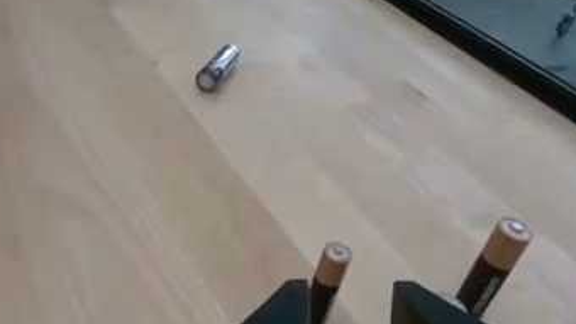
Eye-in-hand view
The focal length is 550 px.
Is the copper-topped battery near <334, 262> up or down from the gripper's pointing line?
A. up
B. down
B.
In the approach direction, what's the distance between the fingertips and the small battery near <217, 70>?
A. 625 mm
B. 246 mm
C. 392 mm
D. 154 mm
B.
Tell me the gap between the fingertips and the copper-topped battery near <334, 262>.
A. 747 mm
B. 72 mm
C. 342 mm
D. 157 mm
B.
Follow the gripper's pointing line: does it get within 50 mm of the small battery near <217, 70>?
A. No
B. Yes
A.
